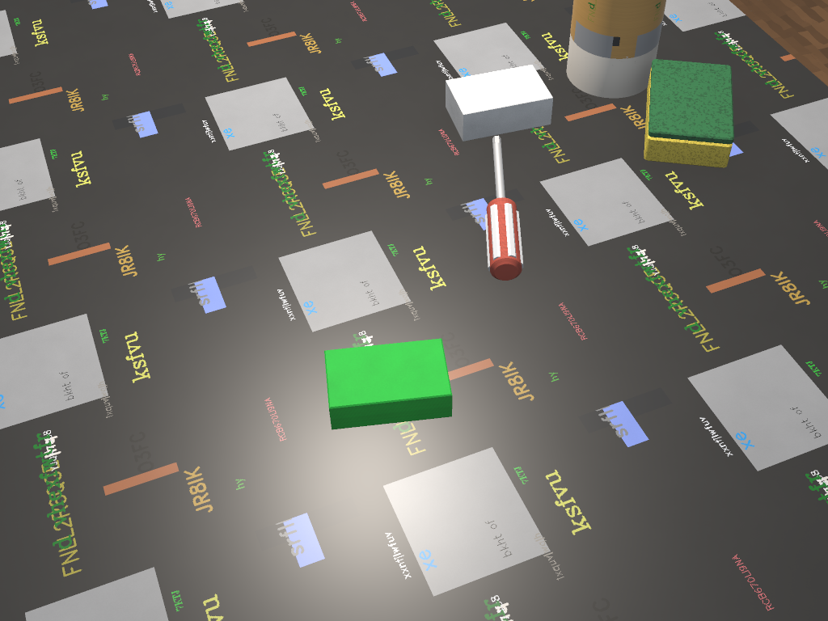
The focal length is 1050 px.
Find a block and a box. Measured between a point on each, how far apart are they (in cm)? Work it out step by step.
Block: pixel (498, 102), depth ≈ 86.4 cm
Box: pixel (387, 383), depth ≈ 67.3 cm
Gap across the image ≈ 23.4 cm
Depth gap = 86.4 - 67.3 = 19.1 cm
Straight-line distance = √(gap across the image² + depth gap²) = √(23.4² + 19.1²) = 30.2 cm
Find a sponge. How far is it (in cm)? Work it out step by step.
Location: (689, 113)
Edge pixels: (646, 109), (732, 117)
Apparent size = √((732 - 646)² + (117 - 109)²) = 86 px
Physical size ≈ 6.8 cm
Distance from the camera = focal length × physical size / apparent size = 1050 × 6.8 / 86 = 83.0 cm
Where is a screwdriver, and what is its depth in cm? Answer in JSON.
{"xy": [503, 227], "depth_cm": 76.9}
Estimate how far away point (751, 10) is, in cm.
225.1
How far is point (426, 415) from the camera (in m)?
0.679
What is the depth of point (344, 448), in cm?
66.9
